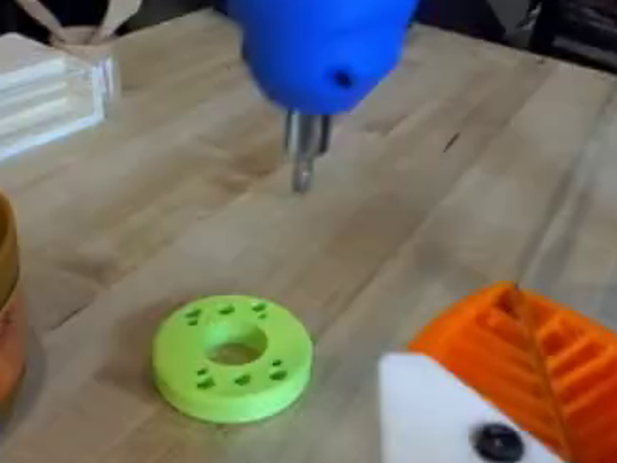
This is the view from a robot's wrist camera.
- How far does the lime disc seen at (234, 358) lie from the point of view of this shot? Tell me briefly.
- The lime disc seen at (234, 358) has a depth from the camera of 15.3 in.
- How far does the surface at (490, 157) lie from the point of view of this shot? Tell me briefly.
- The surface at (490, 157) has a depth from the camera of 25.8 in.
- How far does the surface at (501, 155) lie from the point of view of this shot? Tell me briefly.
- The surface at (501, 155) has a depth from the camera of 26.1 in.
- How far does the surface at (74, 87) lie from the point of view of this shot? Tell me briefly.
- The surface at (74, 87) has a depth from the camera of 25.2 in.
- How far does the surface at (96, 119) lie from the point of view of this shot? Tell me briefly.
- The surface at (96, 119) has a depth from the camera of 25.6 in.
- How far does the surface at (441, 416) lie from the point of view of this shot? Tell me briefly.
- The surface at (441, 416) has a depth from the camera of 4.6 in.
